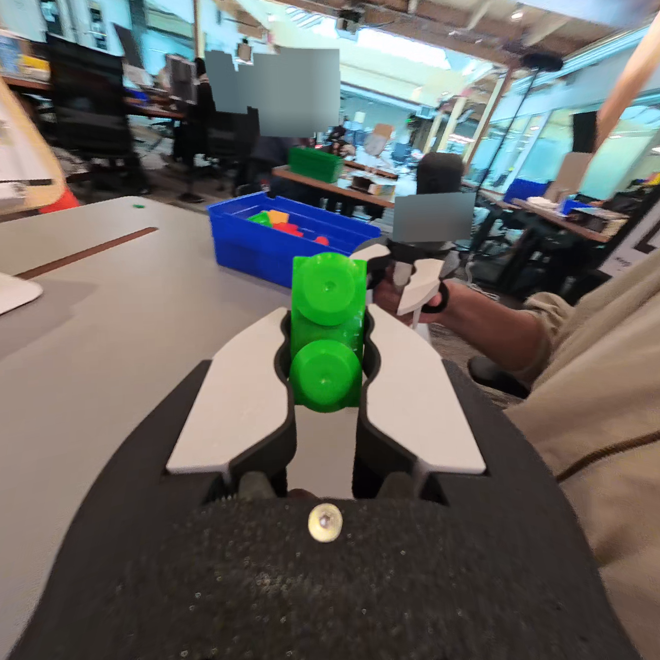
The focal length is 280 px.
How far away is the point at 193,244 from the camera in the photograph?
568 mm

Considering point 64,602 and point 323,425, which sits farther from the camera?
point 323,425

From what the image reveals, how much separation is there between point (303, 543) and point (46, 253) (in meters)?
0.601

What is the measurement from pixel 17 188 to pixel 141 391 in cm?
23.9

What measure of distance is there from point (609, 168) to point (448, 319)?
553.2cm

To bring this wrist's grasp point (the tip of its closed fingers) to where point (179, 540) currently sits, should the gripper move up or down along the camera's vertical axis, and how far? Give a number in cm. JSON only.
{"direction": "down", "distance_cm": 4.5}

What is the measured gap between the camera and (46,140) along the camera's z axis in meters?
2.049

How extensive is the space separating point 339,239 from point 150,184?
3480mm

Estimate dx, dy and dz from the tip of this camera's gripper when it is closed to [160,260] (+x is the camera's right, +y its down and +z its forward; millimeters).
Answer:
(-299, -114, 347)

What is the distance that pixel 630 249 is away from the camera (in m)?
0.621

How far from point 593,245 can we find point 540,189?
1020 millimetres

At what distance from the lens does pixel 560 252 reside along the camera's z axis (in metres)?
2.309

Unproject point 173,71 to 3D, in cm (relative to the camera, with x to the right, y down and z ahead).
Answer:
(-138.0, -227.7, 244.0)

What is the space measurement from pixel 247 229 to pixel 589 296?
505 millimetres

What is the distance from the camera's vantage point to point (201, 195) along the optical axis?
3.209 metres

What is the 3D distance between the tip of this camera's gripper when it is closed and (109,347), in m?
0.303

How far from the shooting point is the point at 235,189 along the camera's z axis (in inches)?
85.33

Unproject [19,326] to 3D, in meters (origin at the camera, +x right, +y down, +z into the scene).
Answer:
(-0.346, -0.004, 0.309)

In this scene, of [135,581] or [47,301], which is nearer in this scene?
[135,581]

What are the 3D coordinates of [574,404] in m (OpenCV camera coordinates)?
(0.247, 0.075, 0.279)

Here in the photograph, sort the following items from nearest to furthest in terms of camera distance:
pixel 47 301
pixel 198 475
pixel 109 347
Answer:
pixel 198 475, pixel 109 347, pixel 47 301

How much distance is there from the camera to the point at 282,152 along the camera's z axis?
2.036 meters

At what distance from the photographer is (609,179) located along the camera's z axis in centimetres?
383.6

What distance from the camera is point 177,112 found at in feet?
9.923

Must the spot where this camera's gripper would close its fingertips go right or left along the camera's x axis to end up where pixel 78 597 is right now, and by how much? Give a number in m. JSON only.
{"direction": "left", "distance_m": 0.039}

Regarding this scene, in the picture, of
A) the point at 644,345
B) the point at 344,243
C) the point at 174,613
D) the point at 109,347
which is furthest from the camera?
the point at 344,243

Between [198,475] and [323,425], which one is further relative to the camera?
[323,425]
